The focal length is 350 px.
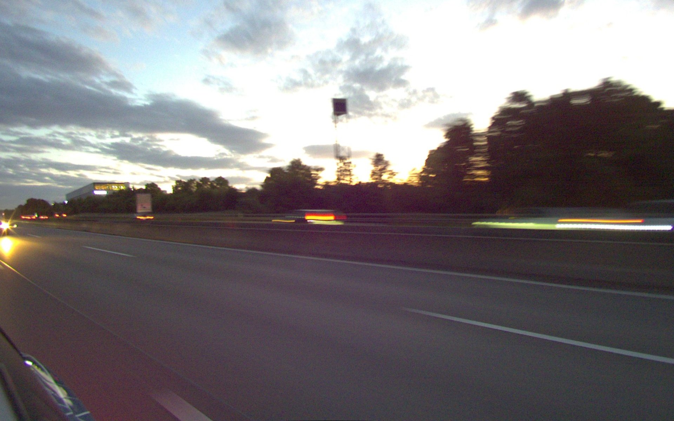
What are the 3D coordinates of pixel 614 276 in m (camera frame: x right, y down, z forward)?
(5.53, 1.28, 6.85)

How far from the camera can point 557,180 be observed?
29798 mm

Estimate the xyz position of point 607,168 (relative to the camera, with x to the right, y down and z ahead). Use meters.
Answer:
(20.86, -3.02, 26.48)

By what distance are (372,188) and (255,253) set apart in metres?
48.7

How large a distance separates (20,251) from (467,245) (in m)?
18.9

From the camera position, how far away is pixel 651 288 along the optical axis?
21.0 feet

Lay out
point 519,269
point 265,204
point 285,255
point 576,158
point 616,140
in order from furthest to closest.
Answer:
point 265,204 → point 576,158 → point 616,140 → point 285,255 → point 519,269

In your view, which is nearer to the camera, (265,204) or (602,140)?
(602,140)

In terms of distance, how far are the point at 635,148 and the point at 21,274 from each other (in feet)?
120

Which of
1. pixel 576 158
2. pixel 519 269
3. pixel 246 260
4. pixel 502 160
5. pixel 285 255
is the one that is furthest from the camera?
pixel 502 160

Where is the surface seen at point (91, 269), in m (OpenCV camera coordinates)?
(-6.70, 1.65, 9.77)

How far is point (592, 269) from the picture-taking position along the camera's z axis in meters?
7.14

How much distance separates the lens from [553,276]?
7.50 meters

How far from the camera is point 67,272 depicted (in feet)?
30.8

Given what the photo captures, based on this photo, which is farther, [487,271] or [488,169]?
[488,169]

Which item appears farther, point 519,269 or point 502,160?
point 502,160

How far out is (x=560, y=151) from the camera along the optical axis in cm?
2963

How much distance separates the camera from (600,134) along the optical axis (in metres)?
28.7

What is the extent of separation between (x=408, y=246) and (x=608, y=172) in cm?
2496

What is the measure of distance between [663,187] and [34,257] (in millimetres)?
39947

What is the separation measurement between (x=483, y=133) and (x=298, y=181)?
1214 inches

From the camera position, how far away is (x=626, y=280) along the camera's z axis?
22.0 ft

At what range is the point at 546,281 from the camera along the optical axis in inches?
291
